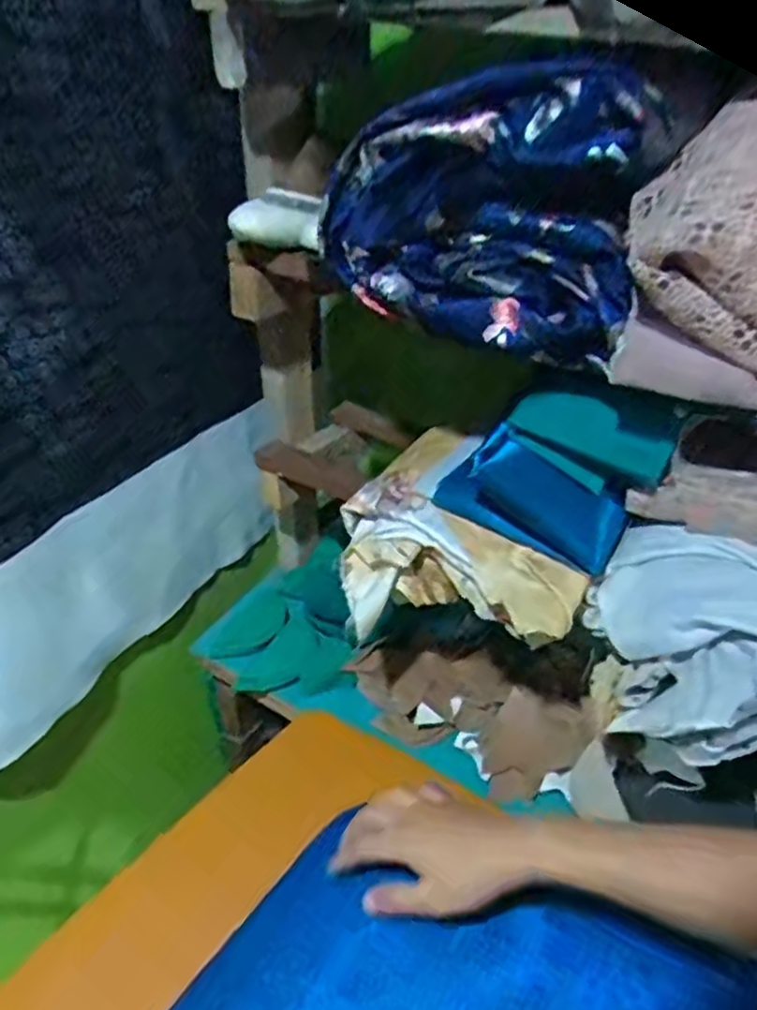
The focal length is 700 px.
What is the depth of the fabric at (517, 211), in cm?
53.7
